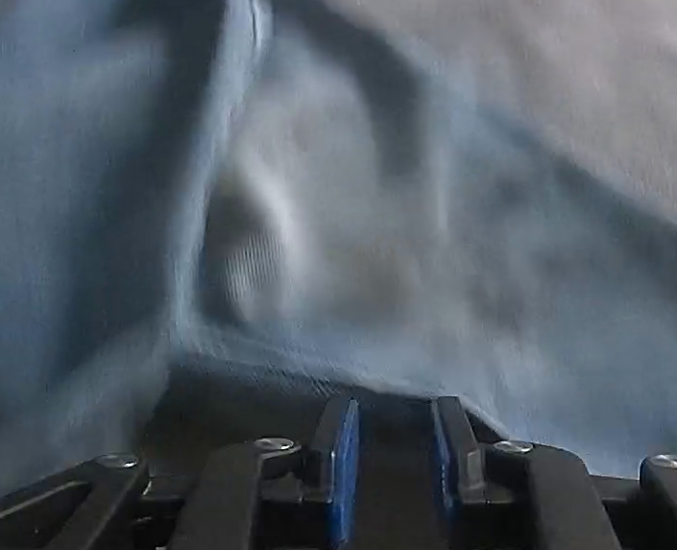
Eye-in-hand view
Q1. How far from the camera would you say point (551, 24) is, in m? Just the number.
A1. 0.232

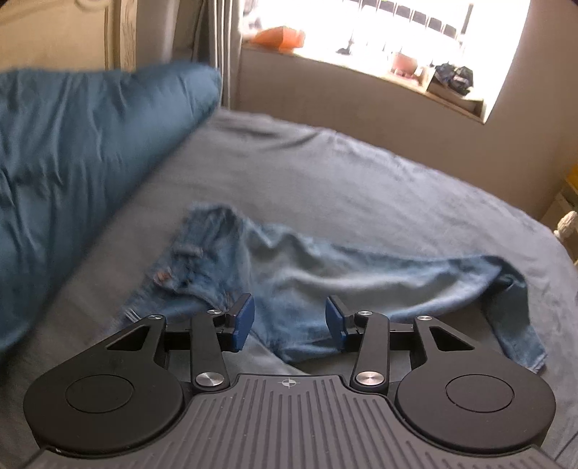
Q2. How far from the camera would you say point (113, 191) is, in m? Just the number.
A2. 0.386

